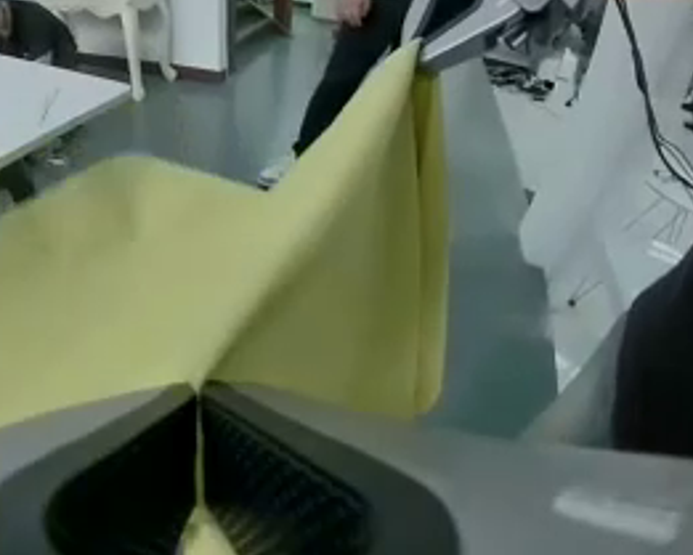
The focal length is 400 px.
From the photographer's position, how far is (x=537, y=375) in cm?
132.0

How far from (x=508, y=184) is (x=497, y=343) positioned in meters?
1.000

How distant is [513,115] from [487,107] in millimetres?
831

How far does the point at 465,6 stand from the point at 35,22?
81.77 inches

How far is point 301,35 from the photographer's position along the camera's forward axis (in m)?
3.363

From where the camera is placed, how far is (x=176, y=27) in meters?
2.085

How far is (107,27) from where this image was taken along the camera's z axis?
6.926 feet

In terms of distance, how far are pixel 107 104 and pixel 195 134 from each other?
149.4 centimetres

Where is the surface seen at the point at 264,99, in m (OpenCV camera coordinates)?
(-0.458, -1.094, 2.308)

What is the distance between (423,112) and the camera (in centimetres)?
35.1

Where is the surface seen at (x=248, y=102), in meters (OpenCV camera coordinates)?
(-0.546, -1.057, 2.243)

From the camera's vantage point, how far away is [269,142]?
1.972 meters

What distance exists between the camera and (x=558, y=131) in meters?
3.388

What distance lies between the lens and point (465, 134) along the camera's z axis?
2371mm

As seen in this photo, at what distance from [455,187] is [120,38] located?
239.3 cm

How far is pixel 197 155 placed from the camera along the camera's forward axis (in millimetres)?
1763

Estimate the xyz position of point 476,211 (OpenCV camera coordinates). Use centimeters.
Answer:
(57.6, -27.4, 184.4)
